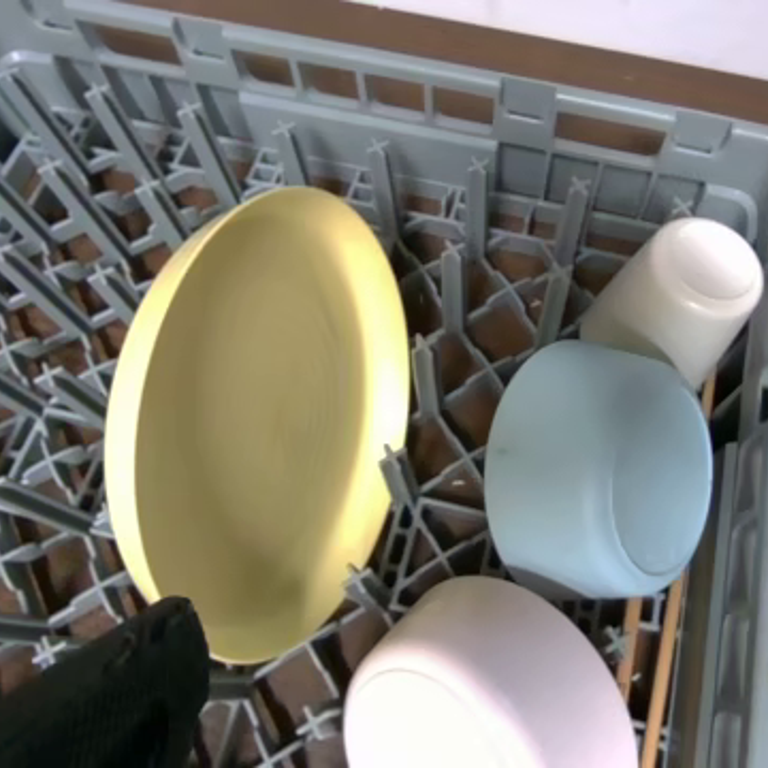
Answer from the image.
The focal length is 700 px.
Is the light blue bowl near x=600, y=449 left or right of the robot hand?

right

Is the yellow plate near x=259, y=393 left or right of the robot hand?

left

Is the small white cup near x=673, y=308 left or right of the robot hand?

right

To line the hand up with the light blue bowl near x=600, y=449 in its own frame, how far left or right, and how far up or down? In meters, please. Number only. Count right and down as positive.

[0.046, 0.065]

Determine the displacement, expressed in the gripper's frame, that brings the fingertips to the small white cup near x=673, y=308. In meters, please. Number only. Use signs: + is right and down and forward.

[0.089, 0.037, 0.233]

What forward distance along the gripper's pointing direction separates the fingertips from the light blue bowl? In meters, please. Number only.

0.154

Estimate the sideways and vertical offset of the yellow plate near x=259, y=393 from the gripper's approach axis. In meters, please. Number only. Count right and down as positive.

[-0.090, 0.055]

